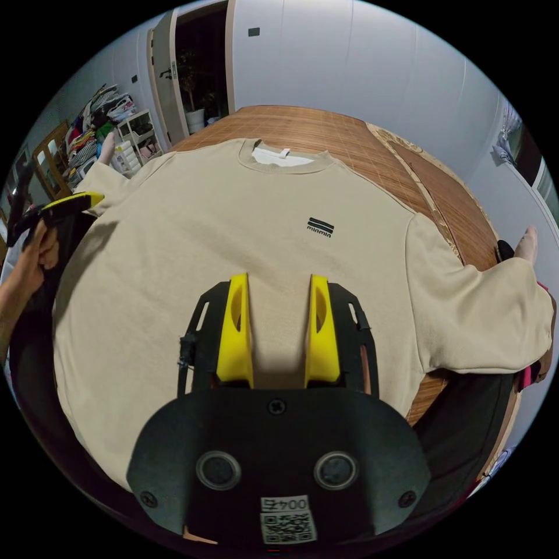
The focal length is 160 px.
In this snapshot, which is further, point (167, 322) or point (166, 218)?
point (166, 218)

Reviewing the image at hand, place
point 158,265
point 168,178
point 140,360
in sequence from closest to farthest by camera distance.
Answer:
1. point 140,360
2. point 158,265
3. point 168,178

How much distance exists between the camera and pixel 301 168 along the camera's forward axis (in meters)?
0.277

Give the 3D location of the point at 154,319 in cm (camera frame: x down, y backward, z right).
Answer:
(3.9, -15.3, -14.5)

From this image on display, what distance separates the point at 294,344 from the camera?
0.500 ft

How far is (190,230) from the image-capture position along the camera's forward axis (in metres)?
0.207

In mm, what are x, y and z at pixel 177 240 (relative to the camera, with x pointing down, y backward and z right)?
(-64, -199, -145)

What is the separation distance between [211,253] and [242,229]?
52 mm

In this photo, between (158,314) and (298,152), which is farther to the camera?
(298,152)

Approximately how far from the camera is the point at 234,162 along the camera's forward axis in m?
0.289

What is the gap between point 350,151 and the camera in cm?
37.1

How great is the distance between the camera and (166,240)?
19.9cm

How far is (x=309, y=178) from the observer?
26.6 centimetres

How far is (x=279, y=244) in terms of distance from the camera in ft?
0.660

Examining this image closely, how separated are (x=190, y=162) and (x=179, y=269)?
1.010 feet

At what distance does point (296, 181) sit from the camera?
260mm

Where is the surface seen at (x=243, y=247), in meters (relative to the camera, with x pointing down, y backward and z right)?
(-0.047, -0.197, -0.046)

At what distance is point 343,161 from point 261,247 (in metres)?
0.349

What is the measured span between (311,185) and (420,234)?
0.209 meters

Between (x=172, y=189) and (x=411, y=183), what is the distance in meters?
0.610

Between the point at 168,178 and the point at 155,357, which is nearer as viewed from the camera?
the point at 155,357

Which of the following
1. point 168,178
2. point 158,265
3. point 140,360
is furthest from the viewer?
point 168,178

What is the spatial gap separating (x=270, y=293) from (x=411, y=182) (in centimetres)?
52.2
